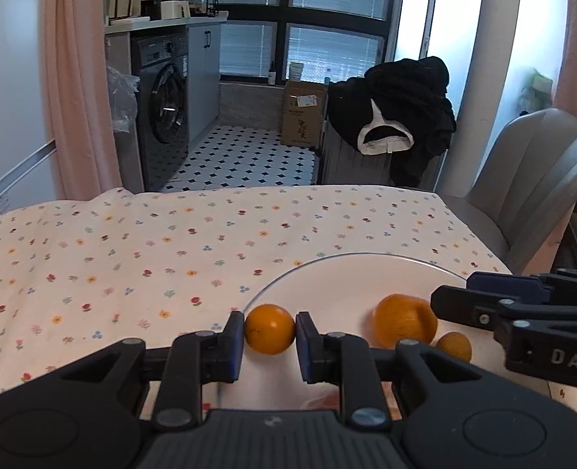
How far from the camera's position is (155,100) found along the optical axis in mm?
1434

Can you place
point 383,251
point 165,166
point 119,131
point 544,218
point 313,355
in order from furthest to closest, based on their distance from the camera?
point 165,166 → point 119,131 → point 544,218 → point 383,251 → point 313,355

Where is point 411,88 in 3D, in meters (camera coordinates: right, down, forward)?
(0.396, -0.463, 0.939)

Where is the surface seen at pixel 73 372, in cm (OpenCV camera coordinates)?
(-5.6, 3.6, 6.9)

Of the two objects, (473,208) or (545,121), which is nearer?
(545,121)

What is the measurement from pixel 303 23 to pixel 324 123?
1611 millimetres

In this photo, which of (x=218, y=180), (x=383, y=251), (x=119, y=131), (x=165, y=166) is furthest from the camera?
(x=218, y=180)

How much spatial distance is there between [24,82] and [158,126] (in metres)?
0.896

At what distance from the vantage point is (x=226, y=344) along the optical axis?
0.106m

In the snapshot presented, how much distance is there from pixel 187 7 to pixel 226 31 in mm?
880

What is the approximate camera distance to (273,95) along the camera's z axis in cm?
242.9

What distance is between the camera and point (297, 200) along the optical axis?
36.7 cm

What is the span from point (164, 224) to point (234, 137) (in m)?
2.265

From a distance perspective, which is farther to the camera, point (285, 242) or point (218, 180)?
point (218, 180)

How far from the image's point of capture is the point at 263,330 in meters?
0.134

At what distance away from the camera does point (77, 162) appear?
3.039ft

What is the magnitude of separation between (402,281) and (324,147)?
0.999 metres

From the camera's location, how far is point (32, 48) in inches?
24.23

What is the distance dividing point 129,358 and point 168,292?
6.42 inches

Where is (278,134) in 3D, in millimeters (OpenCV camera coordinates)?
(-71, -785, 2546)

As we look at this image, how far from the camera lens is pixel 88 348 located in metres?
0.187

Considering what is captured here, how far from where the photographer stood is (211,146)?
88.71 inches
